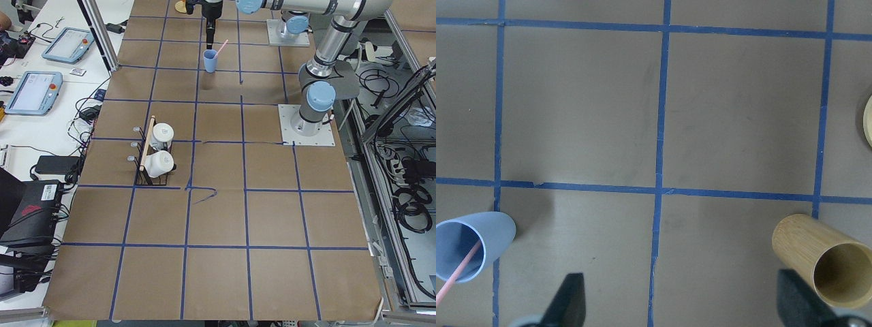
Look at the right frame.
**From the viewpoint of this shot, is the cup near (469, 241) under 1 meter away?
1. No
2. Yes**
2

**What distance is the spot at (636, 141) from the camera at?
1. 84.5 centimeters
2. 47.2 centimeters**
2

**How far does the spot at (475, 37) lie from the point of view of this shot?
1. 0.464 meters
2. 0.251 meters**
1

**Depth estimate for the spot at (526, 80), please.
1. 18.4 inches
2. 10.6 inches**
1

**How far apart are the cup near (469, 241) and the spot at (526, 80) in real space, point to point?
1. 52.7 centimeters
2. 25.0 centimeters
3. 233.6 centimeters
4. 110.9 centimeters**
2

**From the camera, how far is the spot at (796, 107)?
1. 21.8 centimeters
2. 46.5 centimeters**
2

